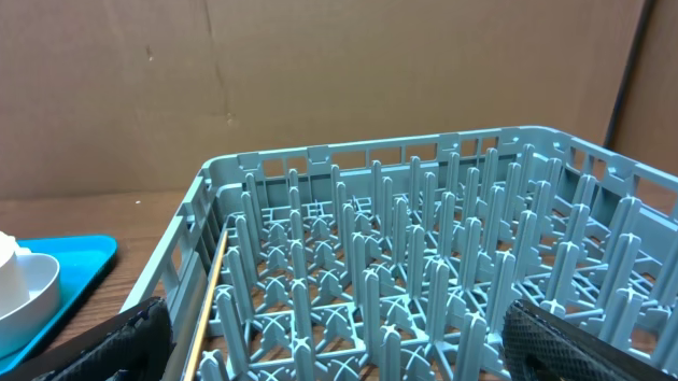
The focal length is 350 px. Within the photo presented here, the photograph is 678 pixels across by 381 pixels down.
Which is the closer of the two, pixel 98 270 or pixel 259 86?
pixel 98 270

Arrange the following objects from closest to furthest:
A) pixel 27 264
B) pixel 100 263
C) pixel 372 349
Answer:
pixel 372 349, pixel 27 264, pixel 100 263

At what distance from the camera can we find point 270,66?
0.547m

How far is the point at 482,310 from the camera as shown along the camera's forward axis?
31.9cm

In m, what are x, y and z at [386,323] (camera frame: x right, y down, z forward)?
(0.041, 0.114, 0.300)

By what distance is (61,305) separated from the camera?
0.364 m

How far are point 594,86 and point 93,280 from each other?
0.780 metres

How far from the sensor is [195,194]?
0.344m

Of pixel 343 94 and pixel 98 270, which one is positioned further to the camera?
pixel 343 94

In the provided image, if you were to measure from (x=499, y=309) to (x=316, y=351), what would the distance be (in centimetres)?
14.8

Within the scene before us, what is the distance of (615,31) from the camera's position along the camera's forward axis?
54.3cm

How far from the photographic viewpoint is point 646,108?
1.862ft

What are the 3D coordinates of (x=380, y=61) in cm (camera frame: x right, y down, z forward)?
(6.6, -20.4, 55.1)

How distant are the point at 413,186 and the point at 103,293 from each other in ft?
1.252

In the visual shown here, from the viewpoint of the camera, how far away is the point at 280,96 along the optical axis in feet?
1.864

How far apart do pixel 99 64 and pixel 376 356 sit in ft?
1.899

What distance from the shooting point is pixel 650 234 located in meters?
0.310

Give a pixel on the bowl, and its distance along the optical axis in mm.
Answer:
(27,293), 340 mm
